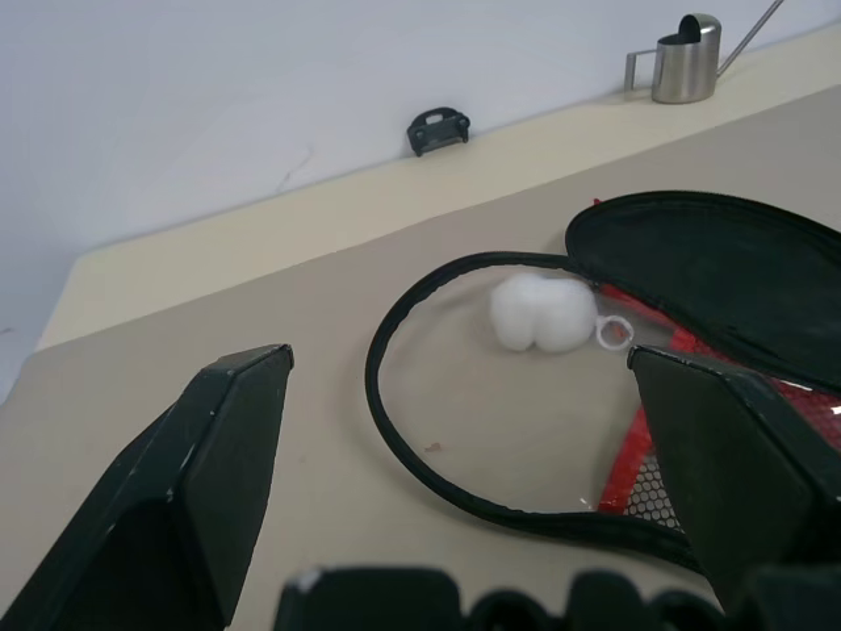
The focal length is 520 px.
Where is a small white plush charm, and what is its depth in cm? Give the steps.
Position in the image: (539, 309)
Endpoints: (561, 279), (561, 351)
Apparent size = 351 - 279 = 72 px
True size ~ 4.4 cm
Distance from the camera = focal length * true size / apparent size = 520 * 4.4 / 72 = 31.8 cm
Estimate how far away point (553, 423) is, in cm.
27.7
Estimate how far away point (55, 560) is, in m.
0.06
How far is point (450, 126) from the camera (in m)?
0.67
